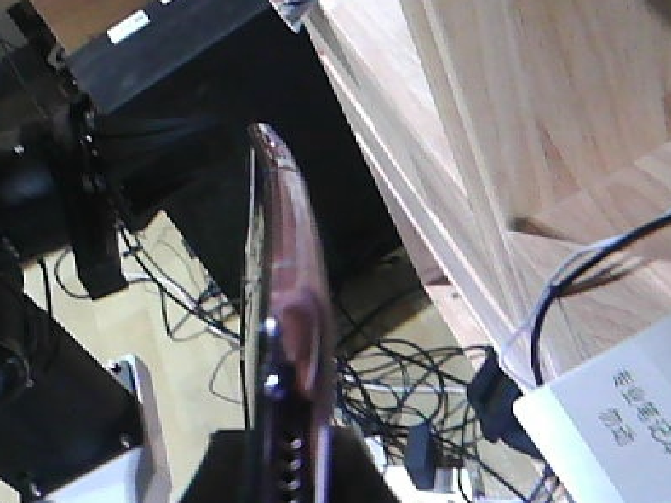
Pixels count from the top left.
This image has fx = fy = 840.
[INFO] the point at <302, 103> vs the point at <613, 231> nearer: point at <613, 231>
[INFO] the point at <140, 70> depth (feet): 4.2
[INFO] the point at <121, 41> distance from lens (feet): 4.5
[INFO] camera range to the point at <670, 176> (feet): 1.7
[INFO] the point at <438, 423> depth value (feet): 4.4
